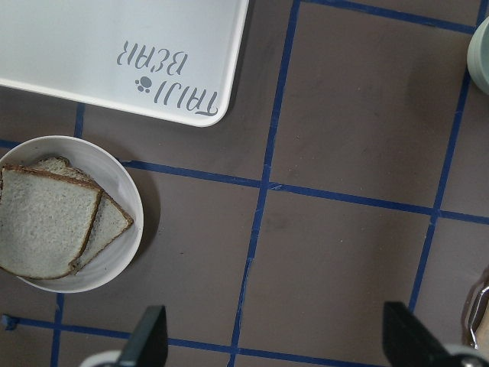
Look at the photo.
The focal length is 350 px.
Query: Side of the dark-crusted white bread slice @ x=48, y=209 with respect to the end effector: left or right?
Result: left
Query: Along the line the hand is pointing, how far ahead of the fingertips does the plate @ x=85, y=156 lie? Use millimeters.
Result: 293 mm
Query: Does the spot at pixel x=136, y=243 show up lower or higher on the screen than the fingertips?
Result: higher
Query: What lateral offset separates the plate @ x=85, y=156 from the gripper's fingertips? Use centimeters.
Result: left by 21.4 cm
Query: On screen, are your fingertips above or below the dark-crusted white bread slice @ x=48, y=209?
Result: below
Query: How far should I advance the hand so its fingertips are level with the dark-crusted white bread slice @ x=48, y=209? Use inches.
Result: 10.9 in
